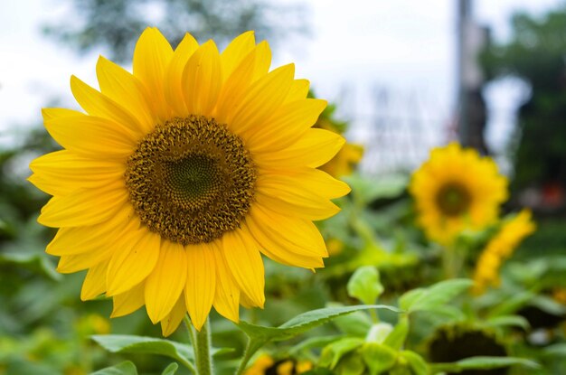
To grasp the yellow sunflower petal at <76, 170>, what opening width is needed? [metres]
0.017 m, roughly.
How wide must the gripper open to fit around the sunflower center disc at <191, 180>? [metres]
Something like 0.066 m.
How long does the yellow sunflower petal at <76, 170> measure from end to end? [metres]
I'd say 0.046 m.
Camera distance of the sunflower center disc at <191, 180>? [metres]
About 0.649 m.
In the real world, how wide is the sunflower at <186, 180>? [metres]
Looks like 0.156 m.
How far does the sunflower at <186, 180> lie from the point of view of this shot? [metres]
Somewhere near 0.646 m.
